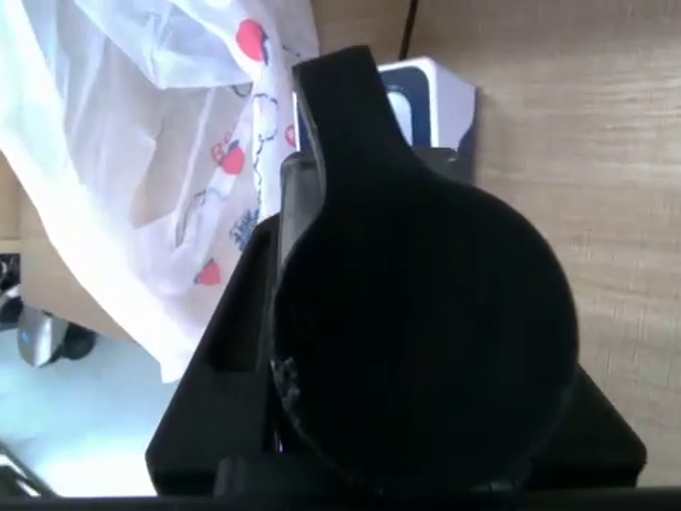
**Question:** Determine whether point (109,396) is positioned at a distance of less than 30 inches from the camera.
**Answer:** no

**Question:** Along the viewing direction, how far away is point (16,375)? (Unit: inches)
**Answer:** Depth: 89.2 inches.

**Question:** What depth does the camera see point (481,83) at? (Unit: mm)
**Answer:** I'd estimate 290 millimetres.

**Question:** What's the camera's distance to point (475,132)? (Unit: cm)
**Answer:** Estimated at 29.3 centimetres.

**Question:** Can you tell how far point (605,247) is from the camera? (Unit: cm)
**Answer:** It's roughly 25.9 centimetres from the lens.

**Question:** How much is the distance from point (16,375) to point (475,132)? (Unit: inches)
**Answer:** ~106.6 inches

